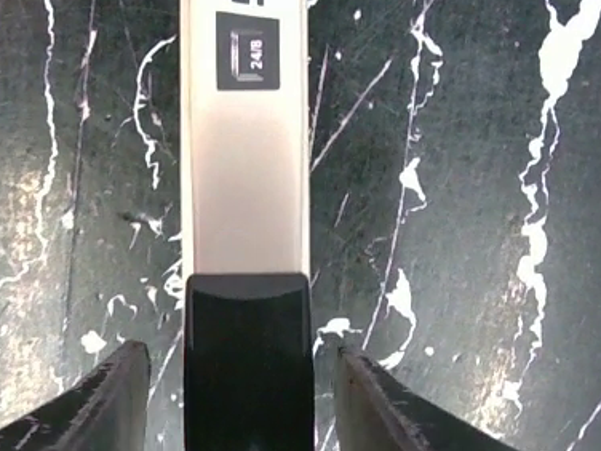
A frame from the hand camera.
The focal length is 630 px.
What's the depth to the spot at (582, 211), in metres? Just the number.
0.184
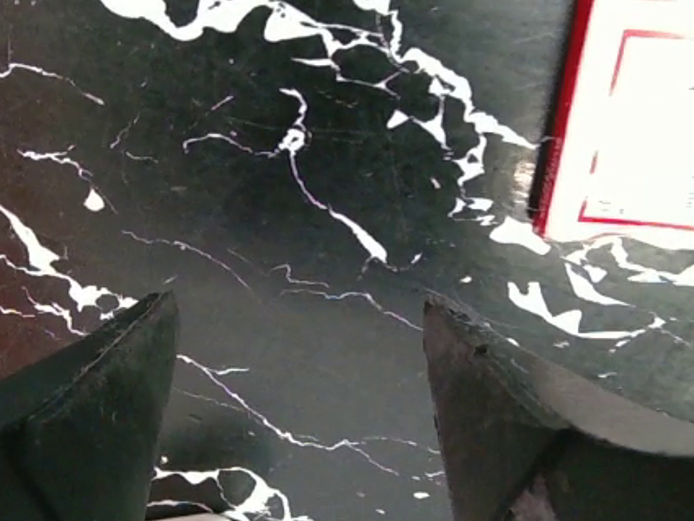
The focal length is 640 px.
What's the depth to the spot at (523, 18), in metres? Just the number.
0.137
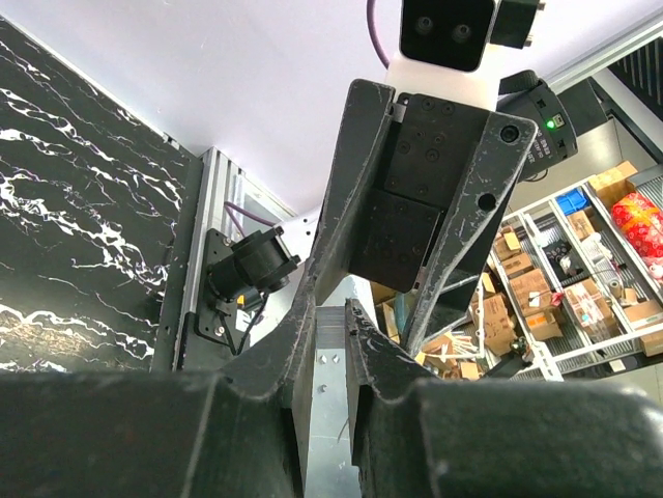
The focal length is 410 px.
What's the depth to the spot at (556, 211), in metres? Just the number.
4.092
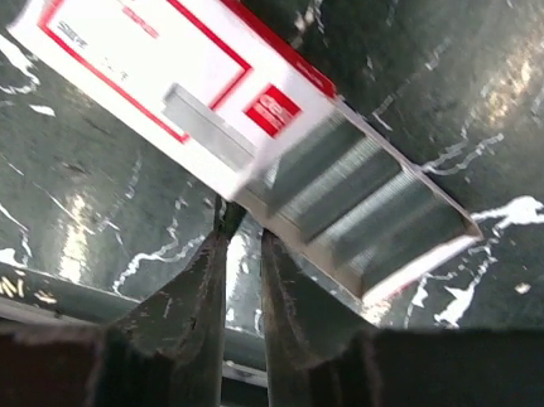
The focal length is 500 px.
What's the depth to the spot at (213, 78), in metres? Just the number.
0.113
